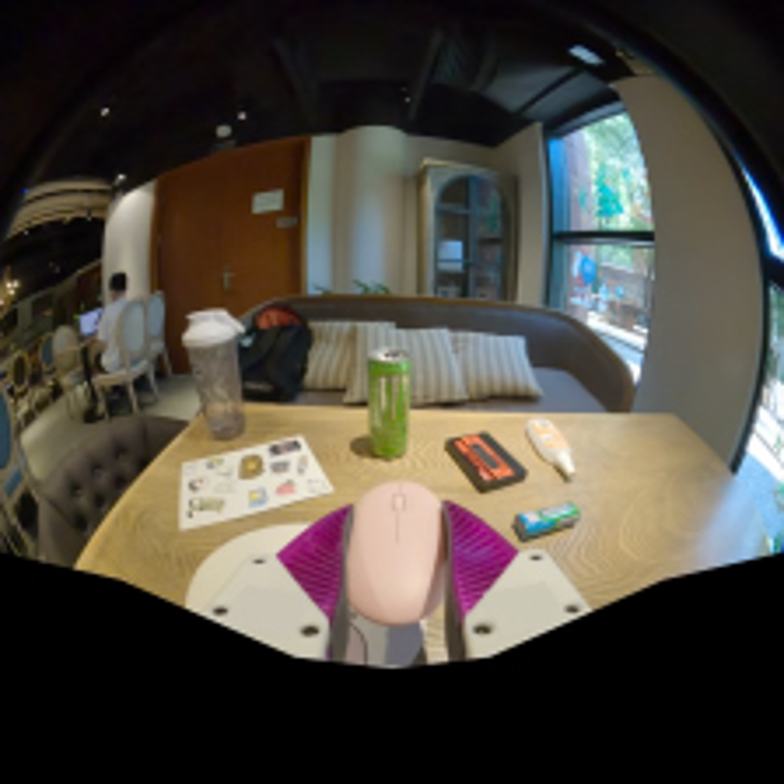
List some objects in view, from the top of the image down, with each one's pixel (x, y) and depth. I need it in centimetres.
glass door cabinet: [467, 215]; 223.3 cm
white chair: [155, 306]; 225.2 cm
clear plastic shaker bottle: [211, 337]; 39.8 cm
black backpack: [274, 348]; 127.7 cm
striped pillow: [330, 351]; 131.1 cm
striped pillow: [491, 365]; 119.6 cm
green soda can: [386, 369]; 39.2 cm
gray sofa: [575, 372]; 127.9 cm
striped pillow: [435, 376]; 116.0 cm
white glue bottle: [540, 432]; 47.1 cm
black and red cassette tape: [488, 467]; 40.1 cm
sticker sheet: [274, 474]; 40.0 cm
battery pack: [526, 526]; 29.1 cm

